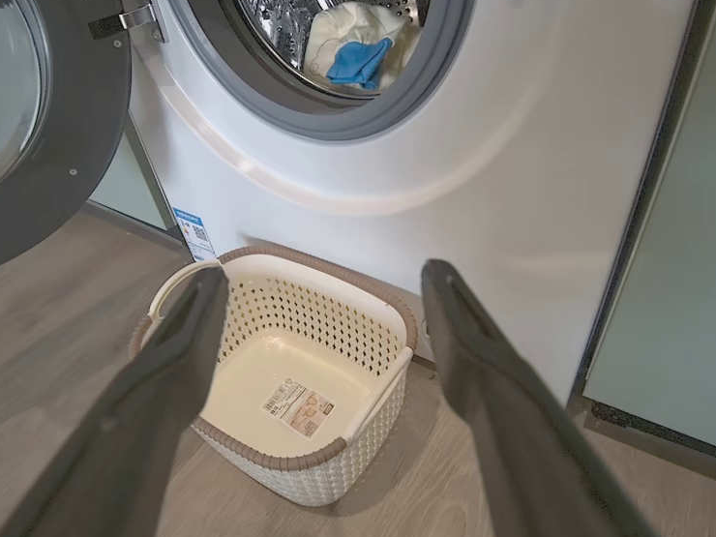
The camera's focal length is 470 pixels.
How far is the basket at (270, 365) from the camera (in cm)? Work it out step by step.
Physical size ≈ 23.8 cm
Edges: (217, 450), (335, 265)
Size in pixels = √((335 - 217)² + (450 - 265)²) = 219 px
Depth = focal length × physical size / size in pixels = 470 × 23.8 / 219 = 51.1 cm
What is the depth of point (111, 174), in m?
0.796
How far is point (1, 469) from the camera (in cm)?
58.1
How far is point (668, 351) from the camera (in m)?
0.375
